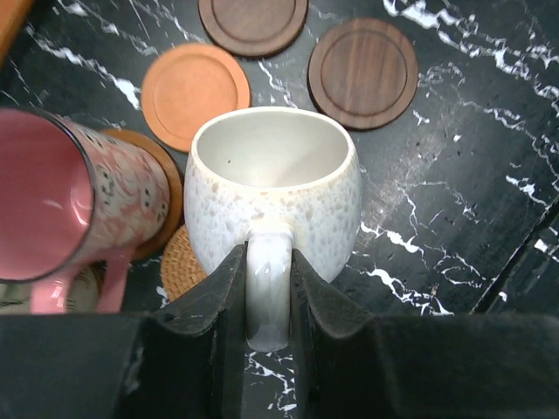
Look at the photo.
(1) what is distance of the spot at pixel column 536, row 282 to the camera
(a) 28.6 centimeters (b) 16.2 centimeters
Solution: a
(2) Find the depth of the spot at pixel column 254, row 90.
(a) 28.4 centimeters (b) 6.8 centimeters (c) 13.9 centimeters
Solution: a
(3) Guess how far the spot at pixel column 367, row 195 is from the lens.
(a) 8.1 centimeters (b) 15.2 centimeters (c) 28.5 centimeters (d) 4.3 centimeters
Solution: c
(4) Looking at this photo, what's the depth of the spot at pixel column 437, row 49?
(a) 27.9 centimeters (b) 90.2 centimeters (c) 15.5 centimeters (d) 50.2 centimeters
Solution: a
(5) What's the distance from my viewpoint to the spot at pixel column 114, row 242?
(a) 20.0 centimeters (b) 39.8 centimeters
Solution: a
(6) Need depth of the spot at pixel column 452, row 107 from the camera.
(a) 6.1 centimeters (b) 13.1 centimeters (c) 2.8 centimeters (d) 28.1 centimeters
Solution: d
